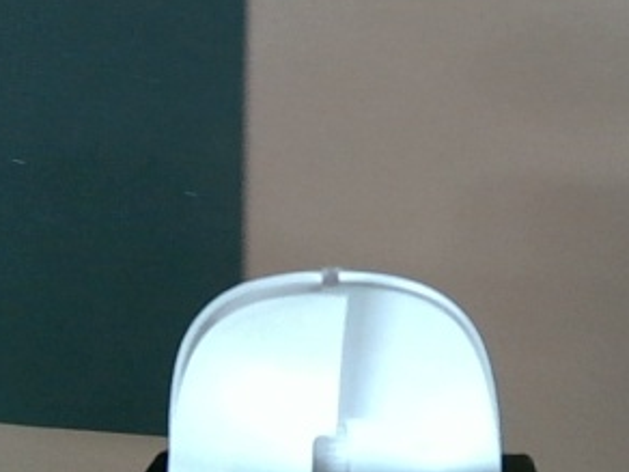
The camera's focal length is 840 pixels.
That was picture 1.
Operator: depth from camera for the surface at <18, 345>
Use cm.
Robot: 34.6 centimetres.
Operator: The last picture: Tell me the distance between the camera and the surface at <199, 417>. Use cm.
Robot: 13.6 centimetres.
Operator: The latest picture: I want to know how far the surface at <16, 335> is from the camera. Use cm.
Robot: 34.5 centimetres.
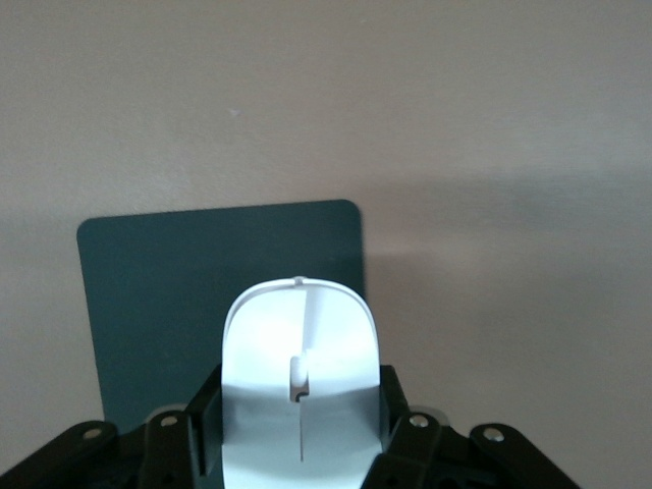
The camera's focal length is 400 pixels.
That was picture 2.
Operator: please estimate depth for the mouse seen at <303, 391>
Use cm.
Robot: 13.3 centimetres.
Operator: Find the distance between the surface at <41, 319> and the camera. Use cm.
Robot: 23.3 centimetres.
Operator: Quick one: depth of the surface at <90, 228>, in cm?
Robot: 22.6 centimetres.
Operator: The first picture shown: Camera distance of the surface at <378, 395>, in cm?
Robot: 13.4 centimetres.
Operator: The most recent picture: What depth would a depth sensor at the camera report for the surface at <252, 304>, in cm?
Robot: 13.3 centimetres.
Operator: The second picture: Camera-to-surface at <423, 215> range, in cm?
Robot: 22.2 centimetres.
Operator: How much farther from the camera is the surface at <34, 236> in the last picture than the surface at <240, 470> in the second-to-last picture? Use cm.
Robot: 9.2 centimetres.
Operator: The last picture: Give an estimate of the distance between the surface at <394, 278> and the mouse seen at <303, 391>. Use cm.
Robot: 10.9 centimetres.
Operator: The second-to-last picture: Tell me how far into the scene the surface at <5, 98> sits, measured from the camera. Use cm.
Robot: 31.6 centimetres.
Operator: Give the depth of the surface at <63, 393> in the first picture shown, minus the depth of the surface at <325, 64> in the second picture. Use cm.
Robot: 13.6 centimetres.
